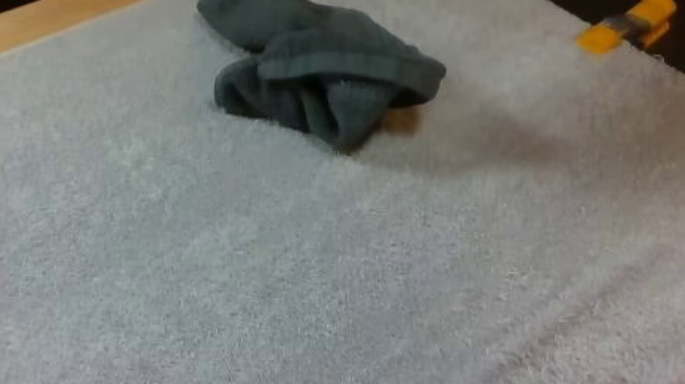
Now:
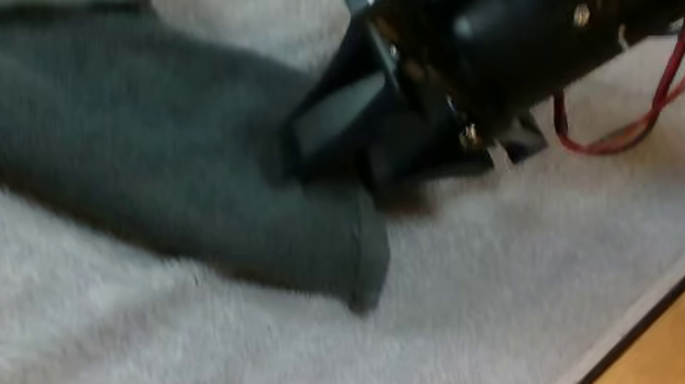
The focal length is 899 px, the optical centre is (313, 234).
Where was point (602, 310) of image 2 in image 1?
out of view
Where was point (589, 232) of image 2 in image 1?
out of view
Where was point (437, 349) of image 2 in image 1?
out of view
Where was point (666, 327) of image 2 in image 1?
out of view
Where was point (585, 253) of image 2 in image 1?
out of view
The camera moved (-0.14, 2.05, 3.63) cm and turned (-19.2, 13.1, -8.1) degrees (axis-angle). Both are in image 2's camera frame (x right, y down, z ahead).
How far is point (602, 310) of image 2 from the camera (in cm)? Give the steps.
Same point in image 1: out of view, so can't triangulate
Depth by eye ≈ 39.9 cm
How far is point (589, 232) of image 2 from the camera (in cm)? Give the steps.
Same point in image 1: out of view, so can't triangulate
Depth by eye ≈ 41.2 cm
